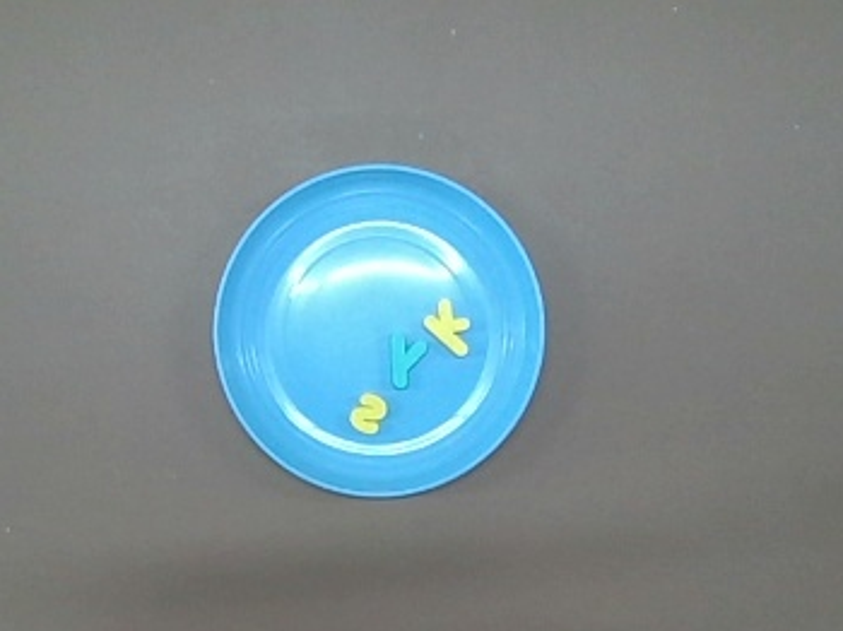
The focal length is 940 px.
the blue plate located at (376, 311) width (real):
7.7 inches
